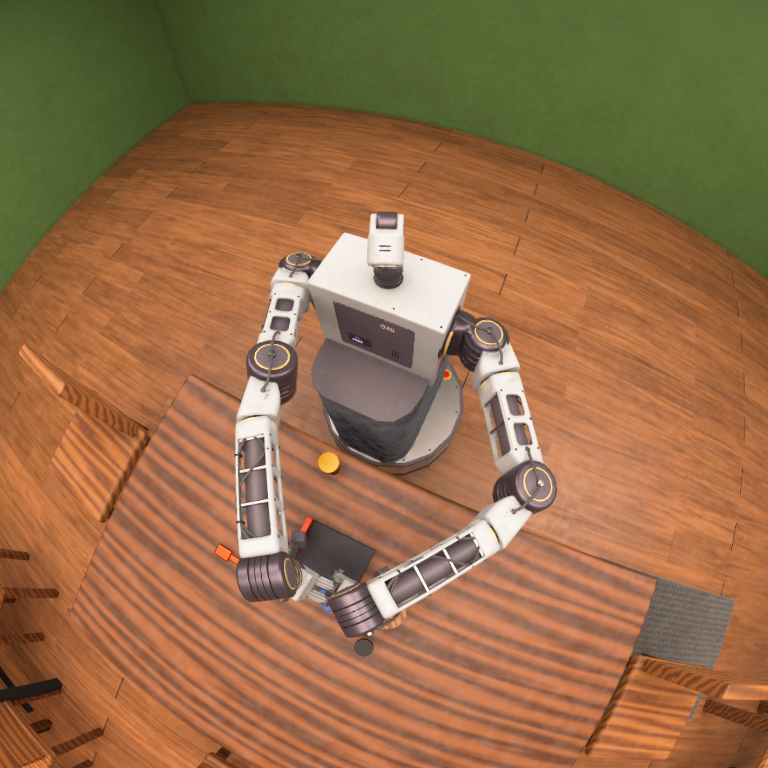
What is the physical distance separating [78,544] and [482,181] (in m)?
3.601

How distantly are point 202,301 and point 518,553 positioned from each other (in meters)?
2.154

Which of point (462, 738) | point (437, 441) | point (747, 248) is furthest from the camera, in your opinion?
point (747, 248)

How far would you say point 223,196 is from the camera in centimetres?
256.5

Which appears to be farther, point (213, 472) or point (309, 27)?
point (309, 27)

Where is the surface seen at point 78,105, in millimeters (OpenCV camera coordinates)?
(-3090, -2817, 2229)

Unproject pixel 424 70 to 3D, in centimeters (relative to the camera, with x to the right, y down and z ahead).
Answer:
(33.8, -262.0, 243.3)

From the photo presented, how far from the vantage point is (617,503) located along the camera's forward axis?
1596mm

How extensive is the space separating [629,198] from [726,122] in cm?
115.6

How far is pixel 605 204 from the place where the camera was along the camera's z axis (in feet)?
8.120

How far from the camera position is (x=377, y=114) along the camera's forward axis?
9.900 feet

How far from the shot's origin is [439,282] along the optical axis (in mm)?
845

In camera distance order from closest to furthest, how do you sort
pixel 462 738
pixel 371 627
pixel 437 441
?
pixel 371 627 → pixel 462 738 → pixel 437 441

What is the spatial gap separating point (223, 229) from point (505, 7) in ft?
8.698

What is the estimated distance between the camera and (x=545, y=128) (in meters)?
2.459

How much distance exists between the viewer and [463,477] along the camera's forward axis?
5.545ft

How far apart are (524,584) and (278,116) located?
4175 mm

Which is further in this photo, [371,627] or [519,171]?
[519,171]

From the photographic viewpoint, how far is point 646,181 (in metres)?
2.356

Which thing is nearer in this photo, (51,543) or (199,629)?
(199,629)

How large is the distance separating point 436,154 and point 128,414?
2899 mm

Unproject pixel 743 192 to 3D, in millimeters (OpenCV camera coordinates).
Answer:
(2912, -1551, 1827)

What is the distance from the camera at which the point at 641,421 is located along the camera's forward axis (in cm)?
176.1
